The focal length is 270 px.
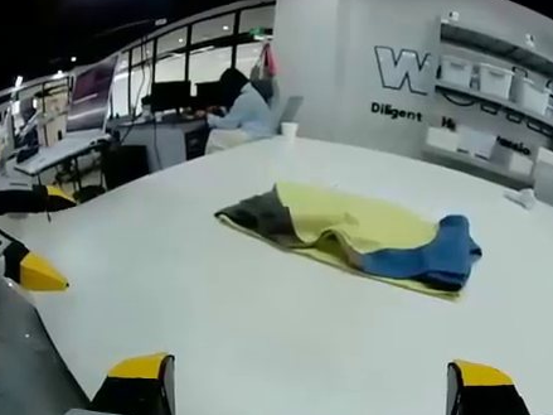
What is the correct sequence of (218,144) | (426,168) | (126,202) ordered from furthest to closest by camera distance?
1. (218,144)
2. (426,168)
3. (126,202)

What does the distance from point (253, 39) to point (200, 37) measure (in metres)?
1.054

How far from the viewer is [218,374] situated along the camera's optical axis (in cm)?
18.4

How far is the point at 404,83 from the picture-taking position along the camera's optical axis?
89.29 inches

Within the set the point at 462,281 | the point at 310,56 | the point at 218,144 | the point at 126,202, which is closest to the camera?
the point at 462,281

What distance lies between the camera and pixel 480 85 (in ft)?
4.793

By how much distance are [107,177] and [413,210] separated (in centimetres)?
284.4

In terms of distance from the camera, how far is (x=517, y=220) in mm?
496

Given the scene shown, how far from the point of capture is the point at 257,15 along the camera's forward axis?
316.0 cm

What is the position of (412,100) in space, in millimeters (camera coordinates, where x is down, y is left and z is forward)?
(-1126, -1324, 2284)

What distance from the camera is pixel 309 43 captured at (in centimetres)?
239.1

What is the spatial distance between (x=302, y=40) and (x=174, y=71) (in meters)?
2.794

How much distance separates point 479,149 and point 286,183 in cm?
220.7

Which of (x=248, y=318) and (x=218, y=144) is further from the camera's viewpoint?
(x=218, y=144)

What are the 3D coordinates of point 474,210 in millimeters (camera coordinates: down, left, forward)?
(-8, -485, 528)

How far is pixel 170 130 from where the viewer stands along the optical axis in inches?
85.23

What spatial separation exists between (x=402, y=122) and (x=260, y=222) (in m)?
2.559

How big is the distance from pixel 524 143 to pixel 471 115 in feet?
2.162

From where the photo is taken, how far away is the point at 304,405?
0.158 metres

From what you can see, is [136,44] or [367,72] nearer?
[367,72]

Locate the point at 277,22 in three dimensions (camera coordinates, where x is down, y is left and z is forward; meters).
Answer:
(-2.063, 0.048, 2.432)

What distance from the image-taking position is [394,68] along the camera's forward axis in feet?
7.439

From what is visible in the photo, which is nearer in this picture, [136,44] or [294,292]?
[294,292]
